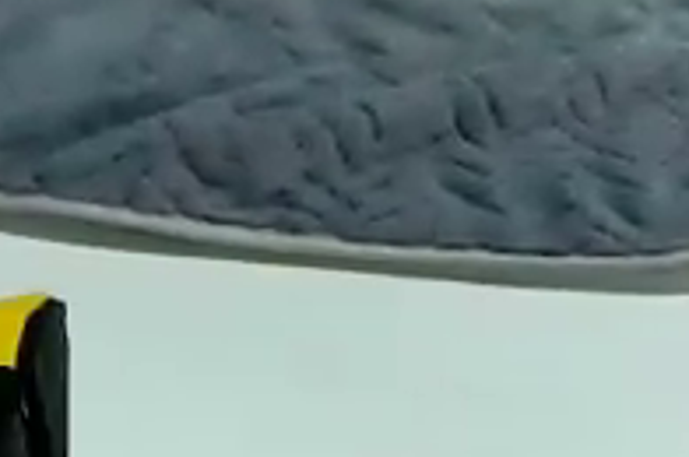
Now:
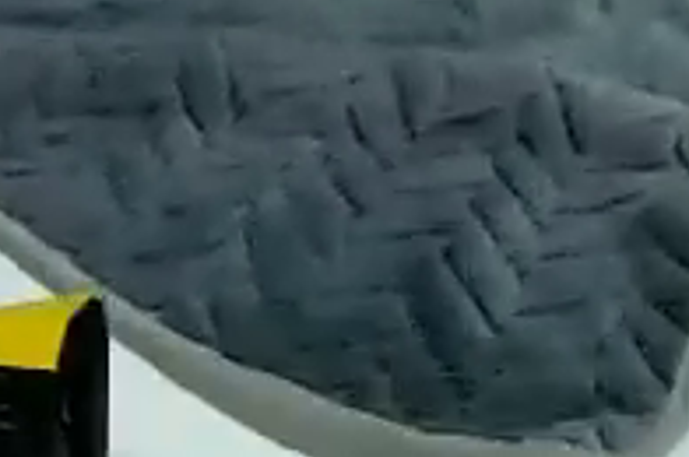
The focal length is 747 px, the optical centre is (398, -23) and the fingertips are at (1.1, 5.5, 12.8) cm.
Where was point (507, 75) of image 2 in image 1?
[646, 54]
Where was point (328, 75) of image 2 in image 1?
[545, 83]
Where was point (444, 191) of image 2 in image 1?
[655, 130]
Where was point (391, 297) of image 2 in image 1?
out of view
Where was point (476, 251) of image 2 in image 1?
out of view
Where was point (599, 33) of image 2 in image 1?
[650, 26]
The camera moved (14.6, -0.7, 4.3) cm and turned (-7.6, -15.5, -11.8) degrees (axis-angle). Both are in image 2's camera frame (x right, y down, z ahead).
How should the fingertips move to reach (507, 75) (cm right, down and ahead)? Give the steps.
In image 1: (646, 54)
Lens distortion: small
With the camera's turn undone = (646, 54) rotated by (7.6, 15.5, 11.8) degrees = (879, 36)
Parallax in x = 879 - 507 = 372 px
Pixels from centre = 879 - 398 = 481 px
Depth = (focal length * move right - pixels from centre * move ahead) / parallax = (747 * 14.6 - 481 * 4.3) / 372 = (10906.2 - 2068.3) / 372 = 8837.9 / 372 = 23.8 cm
Right of the camera = (x - centre x) * depth / focal length = (507 - 398) * 23.8 / 747 = 3.5 cm
Down from the camera = (y - centre y) * depth / focal length = (75 - (-23)) * 23.8 / 747 = 3.1 cm
From the fingertips = (right, down, depth) - fingertips = (3.5, 3.1, 23.8) - (1.1, 5.5, 12.8) = (2.4, -2.4, 11.0) cm
If I closed now, would that point be between the fingertips? no
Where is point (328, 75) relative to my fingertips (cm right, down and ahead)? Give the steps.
In image 1: (545, 83)
Lens distortion: small
With the camera's turn undone = (545, 83) rotated by (7.6, 15.5, 11.8) degrees = (750, 40)
Parallax in x = 750 - 328 = 422 px
Pixels from centre = 750 - 398 = 352 px
Depth = (focal length * move right - pixels from centre * move ahead) / parallax = (747 * 14.6 - 352 * 4.3) / 422 = (10906.2 - 1513.6) / 422 = 9392.6 / 422 = 22.3 cm
Right of the camera = (x - centre x) * depth / focal length = (328 - 398) * 22.3 / 747 = -2.1 cm
Down from the camera = (y - centre y) * depth / focal length = (75 - (-23)) * 22.3 / 747 = 2.9 cm
From the fingertips = (right, down, depth) - fingertips = (-2.1, 2.9, 22.3) - (1.1, 5.5, 12.8) = (-3.2, -2.6, 9.5) cm
If I closed now, would that point be between the fingertips? no
